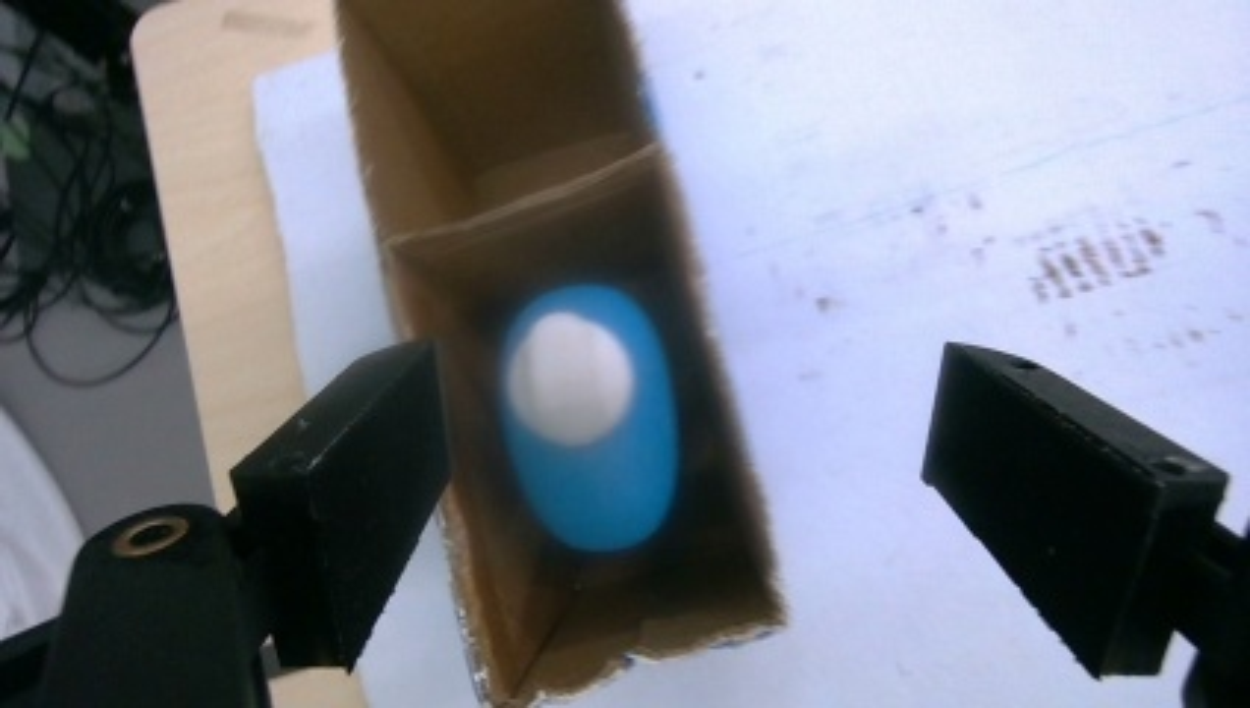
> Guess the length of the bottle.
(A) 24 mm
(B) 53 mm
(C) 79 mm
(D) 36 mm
(C) 79 mm
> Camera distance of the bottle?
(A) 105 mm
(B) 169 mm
(B) 169 mm
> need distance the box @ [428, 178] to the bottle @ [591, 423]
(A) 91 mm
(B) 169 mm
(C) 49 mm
(B) 169 mm
